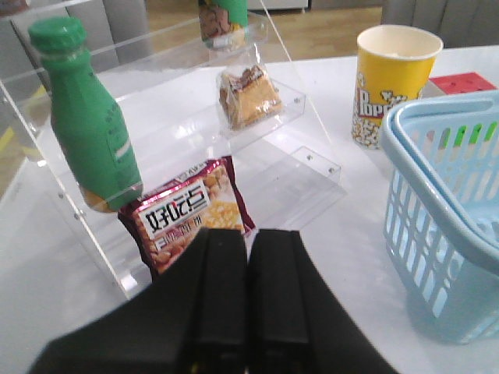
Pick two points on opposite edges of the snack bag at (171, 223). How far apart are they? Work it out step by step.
Physical size ≈ 13.6 cm
Edge pixels: (135, 241), (238, 190)
Size in pixels = √((238 − 135)² + (241 − 190)²) = 115 px
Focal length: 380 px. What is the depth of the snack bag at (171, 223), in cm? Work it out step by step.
Distance from the camera = focal length × physical size ÷ size in pixels = 380 × 13.6 ÷ 115 = 44.9 cm
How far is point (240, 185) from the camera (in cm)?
60.3
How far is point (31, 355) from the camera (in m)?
0.41
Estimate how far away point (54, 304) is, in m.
0.46
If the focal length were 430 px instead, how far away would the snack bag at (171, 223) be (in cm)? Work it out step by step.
Distance from the camera = focal length × physical size ÷ size in pixels = 430 × 13.6 ÷ 115 = 50.9 cm
